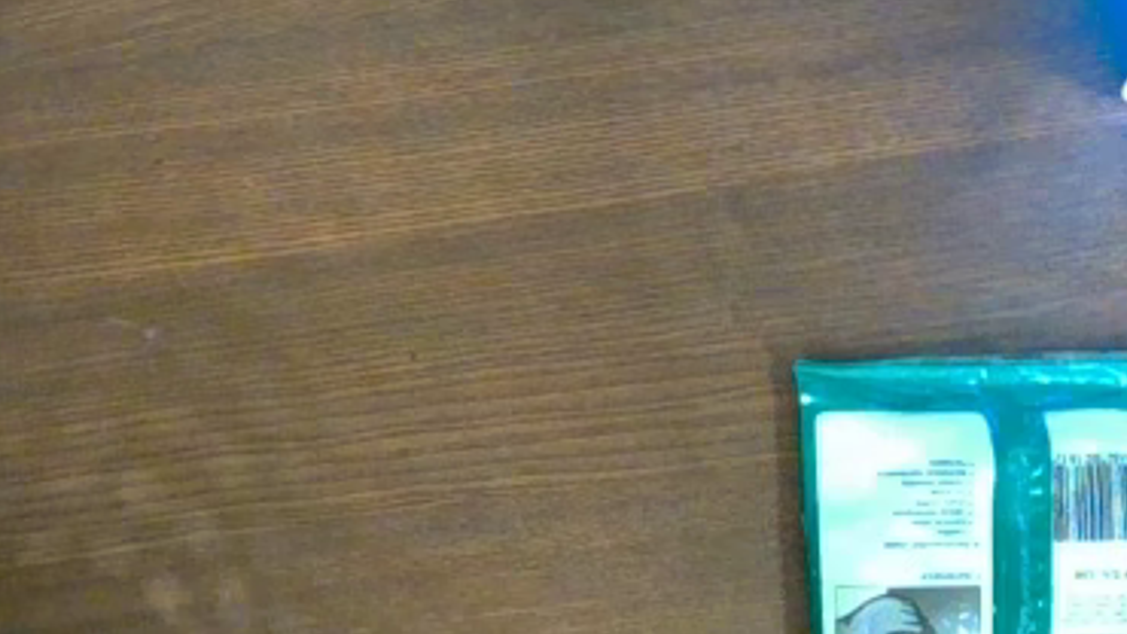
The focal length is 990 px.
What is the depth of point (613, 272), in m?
0.378
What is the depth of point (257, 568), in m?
0.384
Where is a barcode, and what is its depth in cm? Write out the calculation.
Position in the image: (1098, 480)
Edges: (1104, 455), (1104, 541)
Apparent size = 541 - 455 = 86 px
True size ≈ 3.0 cm
Distance from the camera = focal length * true size / apparent size = 990 * 3.0 / 86 = 34.5 cm
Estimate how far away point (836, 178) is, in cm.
37.4
